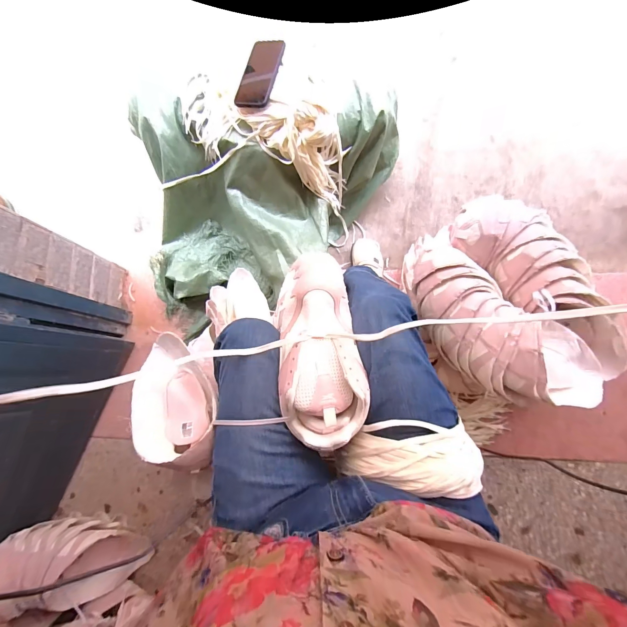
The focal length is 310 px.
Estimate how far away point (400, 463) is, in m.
0.39
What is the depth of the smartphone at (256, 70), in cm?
70.9
